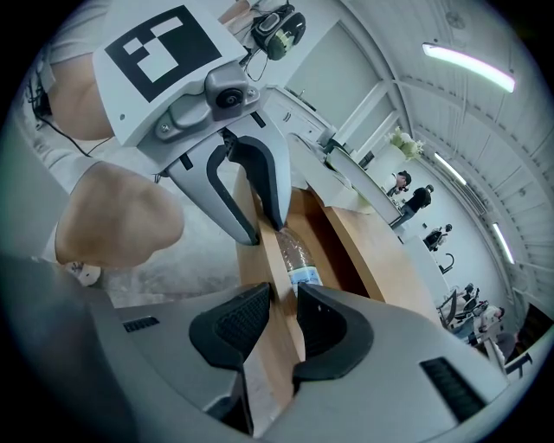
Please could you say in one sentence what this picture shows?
It shows a wide-angle view of two grippers at an open wooden drawer holding a bottle, in a large, bright room with people in the background.
I'd like the distance from the camera to the surface at (x=261, y=318). [cm]
about 8.7 centimeters
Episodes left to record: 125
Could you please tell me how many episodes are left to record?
There are 125 episodes left to record.
Where along the depth axis is the bottle at (x=299, y=260), counting from the camera in cm?
about 14.9 centimeters
Q: distance between the surface at (x=290, y=299) and the bottle at (x=299, y=260) in cm?
about 4.9 centimeters
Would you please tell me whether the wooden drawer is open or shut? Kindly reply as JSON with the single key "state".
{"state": "open"}
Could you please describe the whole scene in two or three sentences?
Two grippers, one of them carrying a black-and-white square marker, are positioned around an open wooden drawer with a bottle inside. Someone's bare arm or leg is close by on the left, and a pair of ear defenders is visible near the top. Behind them is a large, bright room with a curved white ceiling, long strip lights and several people in the background.
